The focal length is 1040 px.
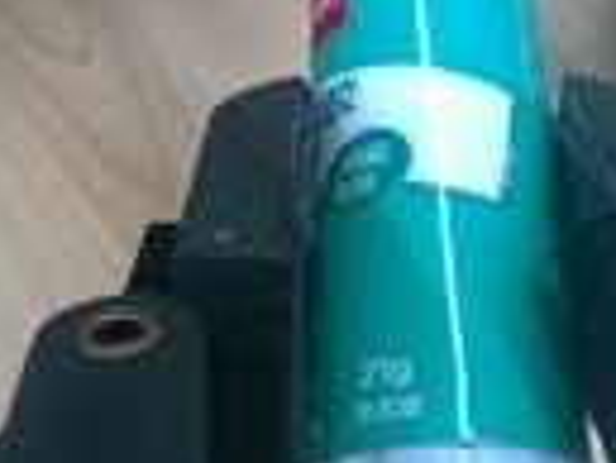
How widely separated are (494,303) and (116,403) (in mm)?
29

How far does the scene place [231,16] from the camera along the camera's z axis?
0.217 meters

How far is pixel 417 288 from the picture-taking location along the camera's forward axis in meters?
0.077

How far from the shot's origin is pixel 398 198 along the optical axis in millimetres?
80

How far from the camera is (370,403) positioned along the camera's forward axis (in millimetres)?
76

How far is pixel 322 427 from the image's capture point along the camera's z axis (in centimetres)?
7.9

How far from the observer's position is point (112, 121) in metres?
0.205

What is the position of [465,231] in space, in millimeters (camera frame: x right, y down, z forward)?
(12, 0, 78)

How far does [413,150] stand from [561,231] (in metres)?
0.014

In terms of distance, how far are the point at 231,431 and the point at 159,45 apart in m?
0.150

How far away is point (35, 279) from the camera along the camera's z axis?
187 mm

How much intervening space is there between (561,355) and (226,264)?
2.6 centimetres

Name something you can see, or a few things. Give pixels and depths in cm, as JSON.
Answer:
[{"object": "glue stick", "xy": [432, 226], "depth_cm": 7.8}]

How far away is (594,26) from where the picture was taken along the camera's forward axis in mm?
208

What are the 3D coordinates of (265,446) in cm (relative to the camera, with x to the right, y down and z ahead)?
(-0.3, 1.5, 7.7)
